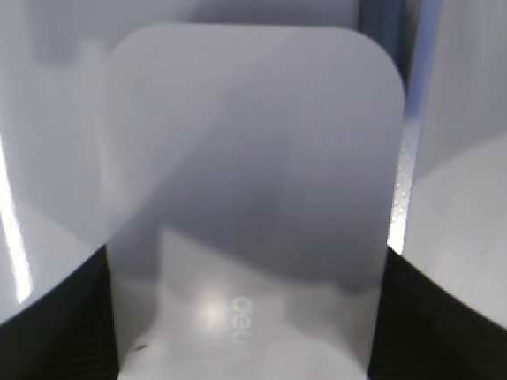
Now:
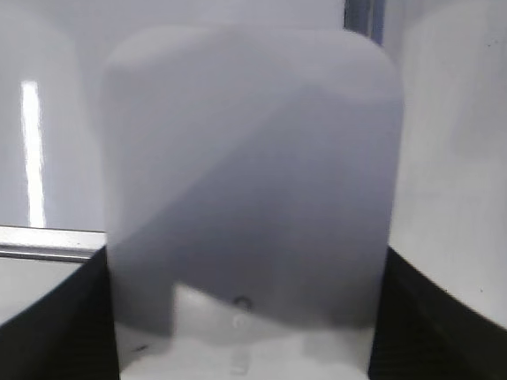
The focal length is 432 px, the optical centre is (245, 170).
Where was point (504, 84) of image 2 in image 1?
out of view
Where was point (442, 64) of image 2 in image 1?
out of view
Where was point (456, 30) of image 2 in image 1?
out of view
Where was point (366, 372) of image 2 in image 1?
moved
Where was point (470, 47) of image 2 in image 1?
out of view
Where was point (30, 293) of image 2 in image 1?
out of view
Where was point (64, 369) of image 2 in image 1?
on the gripper
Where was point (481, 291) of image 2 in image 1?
out of view
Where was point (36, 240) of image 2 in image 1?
out of view
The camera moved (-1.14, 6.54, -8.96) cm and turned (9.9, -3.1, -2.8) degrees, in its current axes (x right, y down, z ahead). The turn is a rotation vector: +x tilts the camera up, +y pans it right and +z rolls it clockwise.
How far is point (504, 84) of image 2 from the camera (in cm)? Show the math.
In image 1: out of view, so can't triangulate
Depth ≈ 20.8 cm
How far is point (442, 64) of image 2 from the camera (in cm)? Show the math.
In image 1: out of view, so can't triangulate
Depth ≈ 20.9 cm
